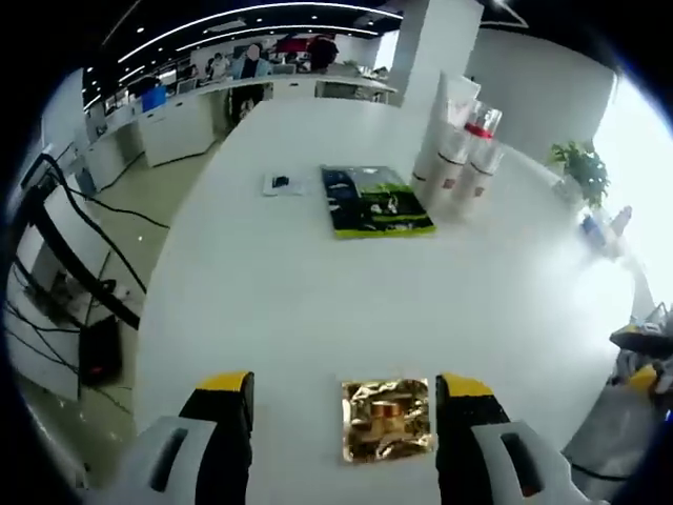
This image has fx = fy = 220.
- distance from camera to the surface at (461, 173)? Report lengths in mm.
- The z-distance from the camera to the surface at (461, 173) is 220 millimetres.
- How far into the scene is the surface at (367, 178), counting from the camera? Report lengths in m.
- The surface at (367, 178) lies at roughly 0.291 metres from the camera.
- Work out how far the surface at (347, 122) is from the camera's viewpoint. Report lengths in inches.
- From where the picture was taken, the surface at (347, 122) is about 18.6 inches away.
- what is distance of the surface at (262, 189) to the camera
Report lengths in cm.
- From where the picture was taken, the surface at (262, 189) is about 25.5 centimetres away.
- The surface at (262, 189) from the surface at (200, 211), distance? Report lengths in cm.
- The surface at (262, 189) and the surface at (200, 211) are 8.5 centimetres apart.
